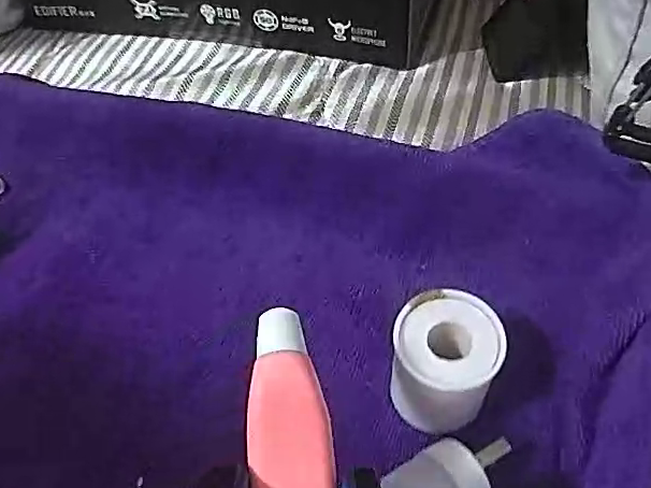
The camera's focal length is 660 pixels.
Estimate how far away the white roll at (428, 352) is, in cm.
17.0
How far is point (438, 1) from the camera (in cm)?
30.8
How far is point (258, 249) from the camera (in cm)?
22.3
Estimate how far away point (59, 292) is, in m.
0.22
